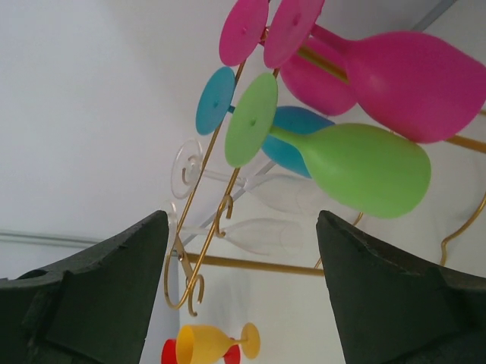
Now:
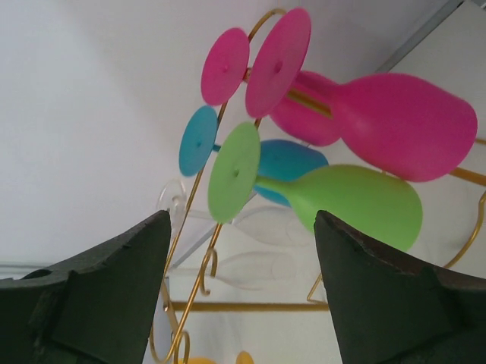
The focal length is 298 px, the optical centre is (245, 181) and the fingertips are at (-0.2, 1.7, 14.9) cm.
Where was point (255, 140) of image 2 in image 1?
[273, 88]
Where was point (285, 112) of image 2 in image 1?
[299, 77]
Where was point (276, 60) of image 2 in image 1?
[295, 13]
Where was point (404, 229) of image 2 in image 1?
[410, 190]
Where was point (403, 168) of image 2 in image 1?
[412, 128]
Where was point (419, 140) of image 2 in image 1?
[430, 99]
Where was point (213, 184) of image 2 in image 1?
[230, 135]
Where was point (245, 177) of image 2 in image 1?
[261, 126]
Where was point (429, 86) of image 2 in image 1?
[444, 46]
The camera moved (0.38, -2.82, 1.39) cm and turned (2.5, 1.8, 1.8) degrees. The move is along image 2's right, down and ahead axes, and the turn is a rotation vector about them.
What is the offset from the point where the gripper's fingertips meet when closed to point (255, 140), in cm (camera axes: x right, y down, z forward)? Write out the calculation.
Same point in image 1: (273, 88)
Lens distortion: small
With the camera's turn undone = (273, 88) rotated by (-2.5, -1.8, -1.8) degrees = (261, 102)
Shift in y = 102 - 140 = -38 px
Pixels from centre = 102 - 181 = -79 px
Depth = (focal length * move down - pixels from centre * move ahead) / shift = (298 * (-2.82) - (-79) * 1.39) / (-38) = (-840.36 - (-109.81)) / (-38) = -730.55 / (-38) = 19.2 cm
Right of the camera = (x - centre x) * depth / focal length = (255 - 245) * 19.2 / 298 = 0.6 cm
Down from the camera = (y - centre y) * depth / focal length = (140 - 181) * 19.2 / 298 = -2.6 cm
From the fingertips = (right, down, depth) - fingertips = (0.6, -2.6, 19.2) - (-0.2, 1.7, 14.9) = (0.8, -4.3, 4.3) cm
Would closing now pinch that exact spot? no
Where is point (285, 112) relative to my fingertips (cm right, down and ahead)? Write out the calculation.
Same point in image 1: (299, 77)
Lens distortion: small
With the camera's turn undone = (299, 77) rotated by (-2.5, -1.8, -1.8) degrees = (286, 90)
Shift in y = 90 - 112 = -22 px
Pixels from centre = 90 - 181 = -91 px
Depth = (focal length * move down - pixels from centre * move ahead) / shift = (298 * (-2.82) - (-91) * 1.39) / (-22) = (-840.36 - (-126.49)) / (-22) = -713.87 / (-22) = 32.4 cm
Right of the camera = (x - centre x) * depth / focal length = (285 - 245) * 32.4 / 298 = 4.3 cm
Down from the camera = (y - centre y) * depth / focal length = (112 - 181) * 32.4 / 298 = -7.5 cm
From the fingertips = (right, down, depth) - fingertips = (4.3, -7.5, 32.4) - (-0.2, 1.7, 14.9) = (4.5, -9.2, 17.5) cm
Would closing now pinch that exact spot? no
